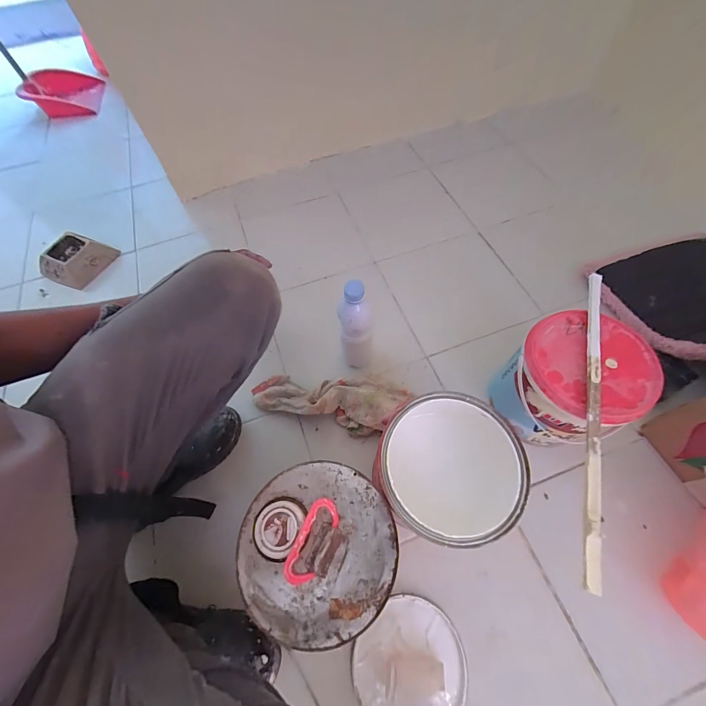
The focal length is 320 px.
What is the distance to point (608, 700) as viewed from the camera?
44.2cm

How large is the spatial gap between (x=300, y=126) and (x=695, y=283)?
0.897 metres

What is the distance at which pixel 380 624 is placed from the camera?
49.0 centimetres

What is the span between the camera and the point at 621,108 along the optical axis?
3.483 ft

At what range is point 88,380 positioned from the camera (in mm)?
327

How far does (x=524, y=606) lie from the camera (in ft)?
1.633

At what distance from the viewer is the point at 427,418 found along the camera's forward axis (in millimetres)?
501

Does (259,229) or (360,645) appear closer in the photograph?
(360,645)

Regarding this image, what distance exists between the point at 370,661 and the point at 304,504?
0.305 m

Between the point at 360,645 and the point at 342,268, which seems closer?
the point at 360,645

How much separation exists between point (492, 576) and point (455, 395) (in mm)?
334

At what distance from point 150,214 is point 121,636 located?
44.07 inches

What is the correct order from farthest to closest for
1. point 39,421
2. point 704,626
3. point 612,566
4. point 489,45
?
1. point 489,45
2. point 612,566
3. point 704,626
4. point 39,421

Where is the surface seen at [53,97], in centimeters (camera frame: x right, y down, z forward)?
(-116.3, -99.5, 124.7)

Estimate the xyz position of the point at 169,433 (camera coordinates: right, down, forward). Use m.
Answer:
(-0.211, 0.092, 0.369)

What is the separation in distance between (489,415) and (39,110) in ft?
6.407

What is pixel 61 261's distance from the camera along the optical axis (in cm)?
83.1

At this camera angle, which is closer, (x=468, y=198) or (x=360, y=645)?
(x=360, y=645)

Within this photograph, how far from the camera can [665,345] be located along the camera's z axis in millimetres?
637

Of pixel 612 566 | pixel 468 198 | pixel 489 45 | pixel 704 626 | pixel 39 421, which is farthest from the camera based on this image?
pixel 468 198

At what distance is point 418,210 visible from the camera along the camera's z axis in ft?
3.222

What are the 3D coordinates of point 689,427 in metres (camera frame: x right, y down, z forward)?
(0.541, 0.120, 0.515)

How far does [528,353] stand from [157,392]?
0.499 metres
